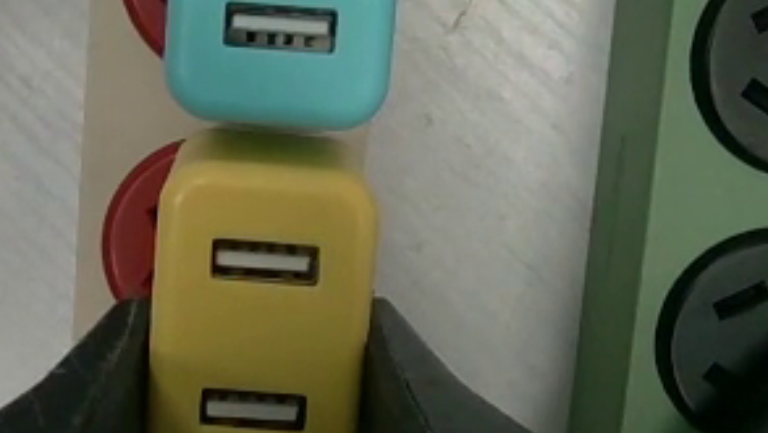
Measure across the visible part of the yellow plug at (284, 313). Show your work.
Physical size ≈ 2.6 cm
Endpoints: (154, 304), (368, 319)
Size in pixels = √((368 − 154)² + (319 − 304)²) = 215 px
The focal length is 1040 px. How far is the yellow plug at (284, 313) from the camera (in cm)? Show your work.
Depth = focal length × physical size ÷ size in pixels = 1040 × 2.6 ÷ 215 = 12.6 cm
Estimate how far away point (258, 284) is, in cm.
12.2
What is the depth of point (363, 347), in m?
0.125
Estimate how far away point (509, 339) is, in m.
0.196
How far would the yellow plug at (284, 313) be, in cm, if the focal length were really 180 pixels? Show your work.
Depth = focal length × physical size ÷ size in pixels = 180 × 2.6 ÷ 215 = 2.2 cm
